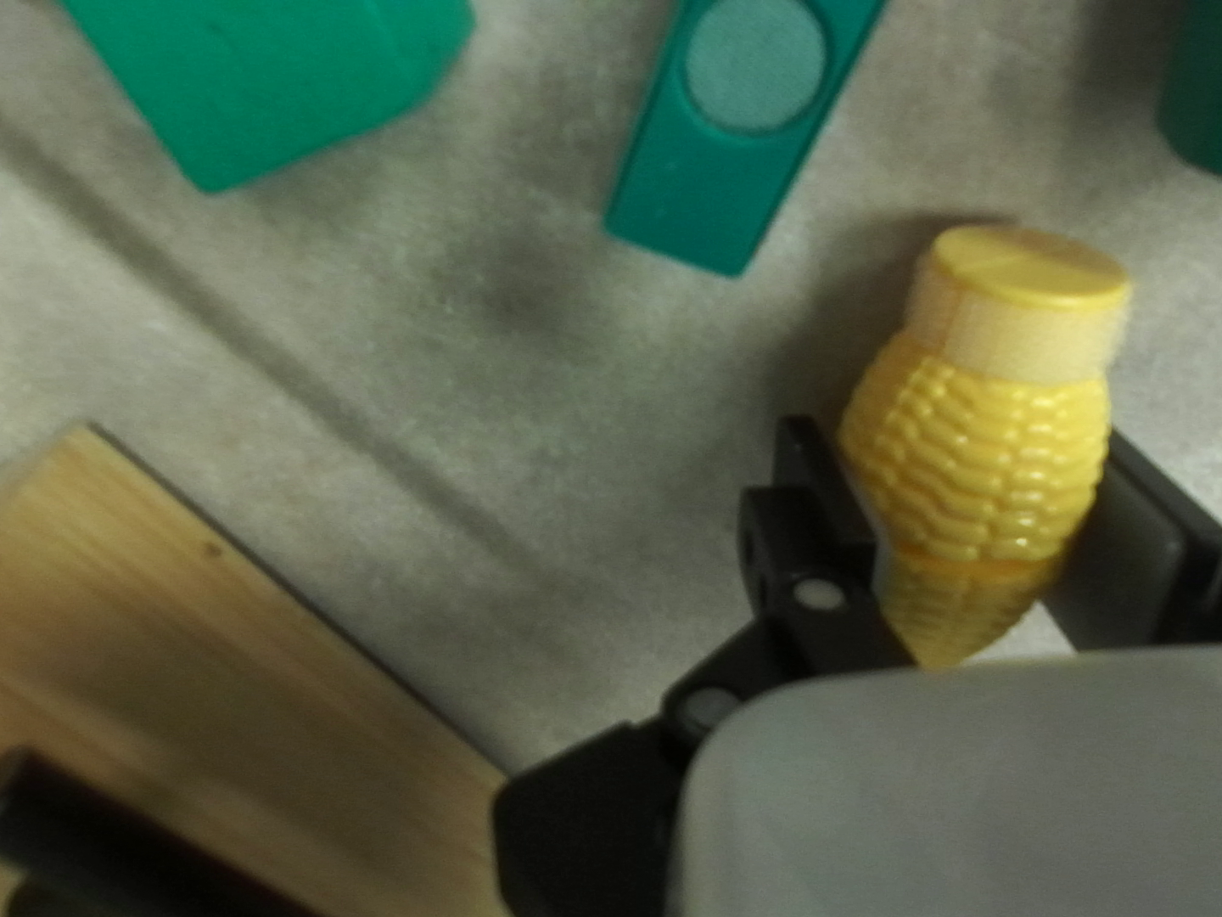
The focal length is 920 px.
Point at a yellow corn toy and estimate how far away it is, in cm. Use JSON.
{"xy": [978, 412], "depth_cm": 12.3}
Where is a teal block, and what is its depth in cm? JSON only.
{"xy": [260, 77], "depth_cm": 9.8}
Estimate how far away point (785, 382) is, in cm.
15.9
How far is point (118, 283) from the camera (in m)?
0.16
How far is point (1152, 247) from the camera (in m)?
0.14
